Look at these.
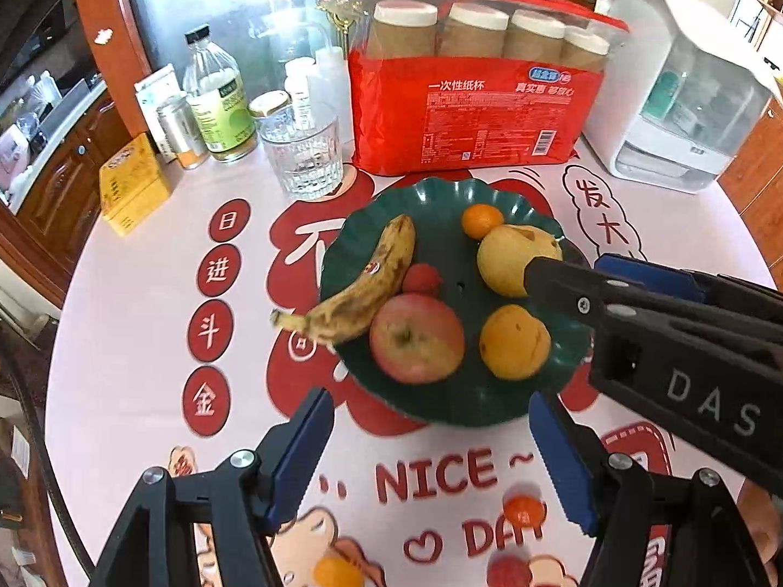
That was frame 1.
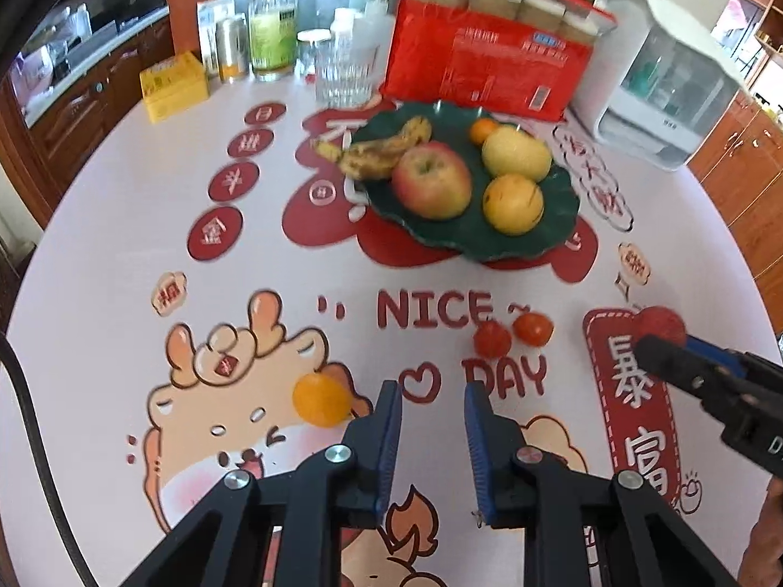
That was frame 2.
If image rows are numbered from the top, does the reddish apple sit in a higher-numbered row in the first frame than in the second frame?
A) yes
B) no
A
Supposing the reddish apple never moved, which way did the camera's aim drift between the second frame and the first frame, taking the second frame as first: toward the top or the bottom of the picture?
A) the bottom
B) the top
B
